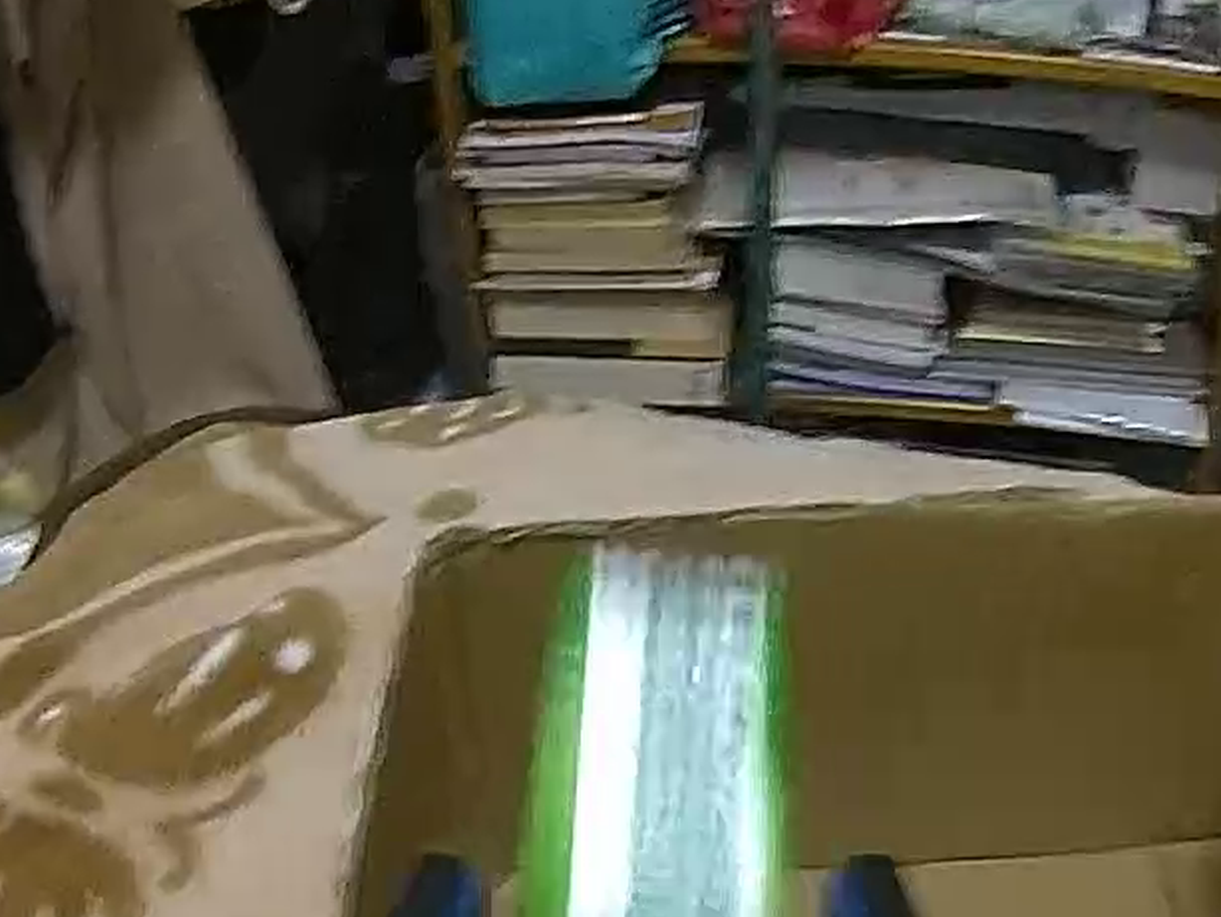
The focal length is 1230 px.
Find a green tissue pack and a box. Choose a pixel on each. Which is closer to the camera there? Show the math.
Green tissue pack: pixel (655, 876), depth ~ 11.8 cm
Box: pixel (1072, 717), depth ~ 25.9 cm
Depths: 11.8 < 25.9
Answer: green tissue pack
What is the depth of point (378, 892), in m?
0.171
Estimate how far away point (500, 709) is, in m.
0.247
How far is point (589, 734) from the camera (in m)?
0.124
